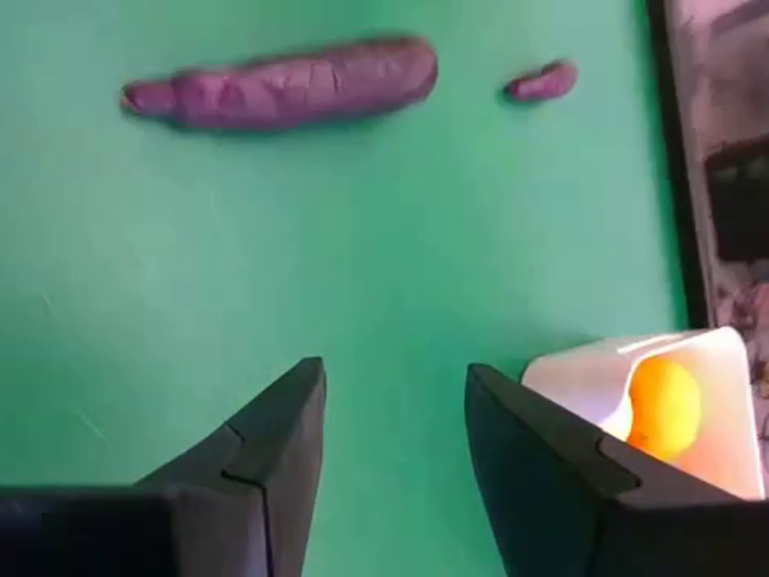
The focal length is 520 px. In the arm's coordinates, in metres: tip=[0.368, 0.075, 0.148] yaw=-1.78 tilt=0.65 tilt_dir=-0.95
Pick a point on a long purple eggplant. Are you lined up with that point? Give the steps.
Long purple eggplant: at (354, 80)
Where the gripper would land if lowered vertically: (223, 358)
Error right in the picture: about 0.051 m
Error up in the picture: about 0.135 m
Picture right, in the arm's axes = (cos(yaw), sin(yaw)) = (cos(-1.78), sin(-1.78)) = (-0.208, -0.978)
Picture up, in the arm's axes = (-sin(yaw), cos(yaw)) = (0.978, -0.208)
Move = error right * picture right + error up * picture up = 0.051 * (-0.208, -0.978) + 0.135 * (0.978, -0.208) = (0.121, -0.078) m
Target = tip + move = (0.368, 0.075) + (0.121, -0.078) = (0.489, -0.003) m
Length of the move = sqrt(0.121^2 + (-0.078)^2) = 0.144 m
Lined up (within 0.02 m)? 0.144 >= 0.02, so no
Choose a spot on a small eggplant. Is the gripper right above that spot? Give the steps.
Small eggplant: at (543, 85)
Where the gripper would land if lowered vertically: (223, 358)
Error right in the picture: about 0.212 m
Error up in the picture: about 0.185 m
Picture right, in the arm's axes = (cos(yaw), sin(yaw)) = (cos(-1.78), sin(-1.78)) = (-0.208, -0.978)
Picture up, in the arm's axes = (-sin(yaw), cos(yaw)) = (0.978, -0.208)
Move = error right * picture right + error up * picture up = 0.212 * (-0.208, -0.978) + 0.185 * (0.978, -0.208) = (0.137, -0.246) m
Target = tip + move = (0.368, 0.075) + (0.137, -0.246) = (0.505, -0.171) m
Length of the move = sqrt(0.137^2 + (-0.246)^2) = 0.282 m
Lined up (within 0.02 m)? 0.282 >= 0.02, so no
